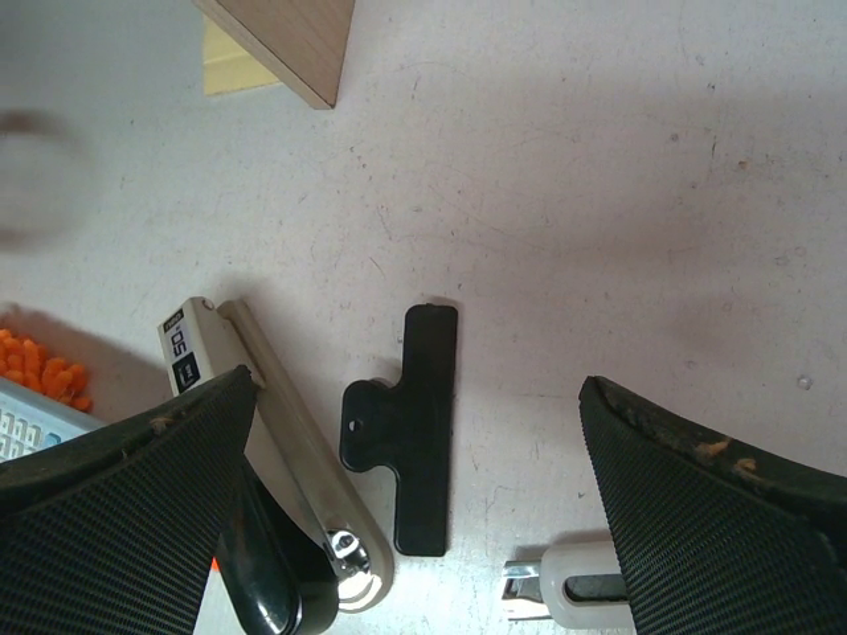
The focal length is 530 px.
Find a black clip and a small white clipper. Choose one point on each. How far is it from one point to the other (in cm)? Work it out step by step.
Black clip: pixel (409, 450), depth ≈ 21.1 cm
Small white clipper: pixel (568, 589), depth ≈ 18.4 cm
Offset in the image plane ≈ 7.1 cm
Depth offset = 21.1 - 18.4 = 2.7 cm
Straight-line distance = √(offset in the image plane² + depth offset²) = √(7.1² + 2.7²) = 7.6 cm
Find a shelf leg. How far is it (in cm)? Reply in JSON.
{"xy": [286, 33], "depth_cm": 21.7}
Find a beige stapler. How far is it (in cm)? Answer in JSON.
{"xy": [286, 422], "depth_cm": 23.4}
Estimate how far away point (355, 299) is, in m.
0.238
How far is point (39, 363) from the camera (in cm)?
28.8
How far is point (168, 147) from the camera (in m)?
0.291
